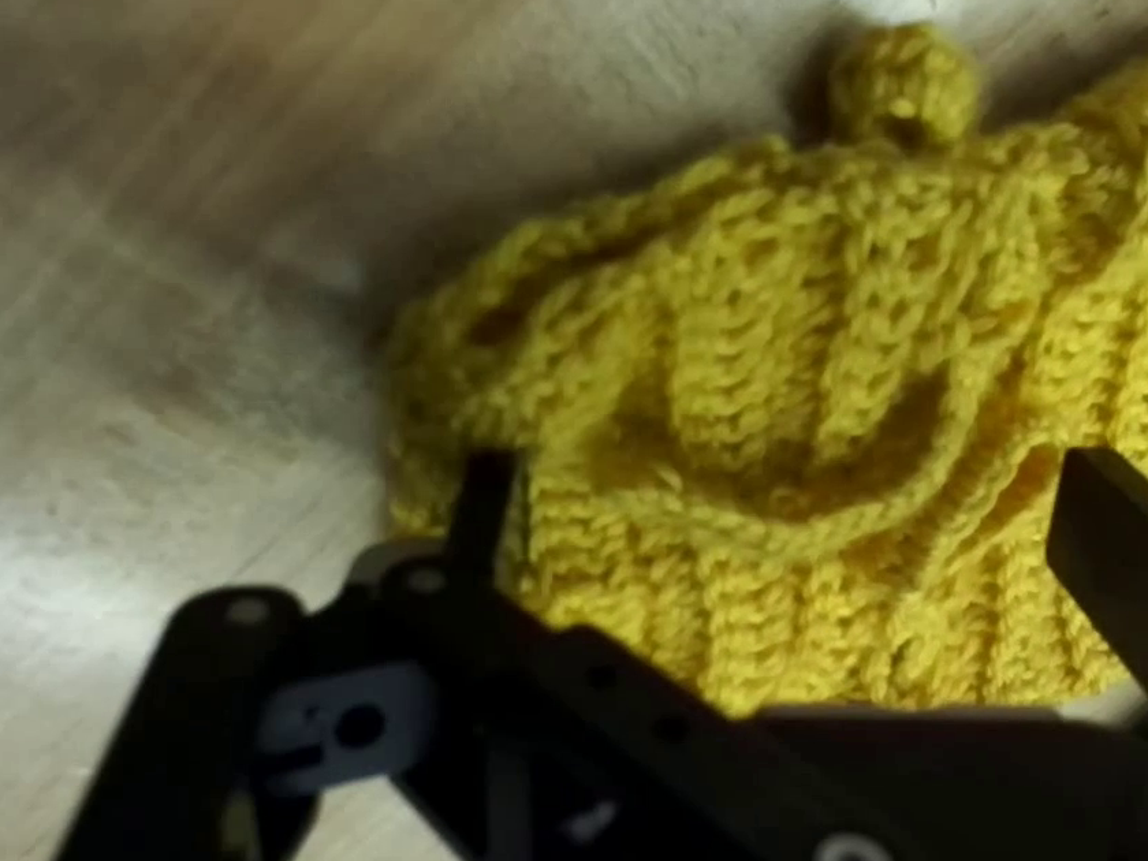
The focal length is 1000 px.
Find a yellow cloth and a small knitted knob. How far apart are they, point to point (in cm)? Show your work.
Yellow cloth: pixel (796, 351), depth ~ 15.3 cm
Small knitted knob: pixel (905, 85), depth ~ 14.2 cm
Gap in the image plane ~ 4.0 cm
Depth gap = 15.3 - 14.2 = 1.1 cm
Straight-line distance = sqrt(gap in the image plane**2 + depth gap**2) = sqrt(4.0**2 + 1.1**2) = 4.1 cm
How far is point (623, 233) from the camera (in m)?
0.14
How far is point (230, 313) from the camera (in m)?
0.13
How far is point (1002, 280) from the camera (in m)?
0.16
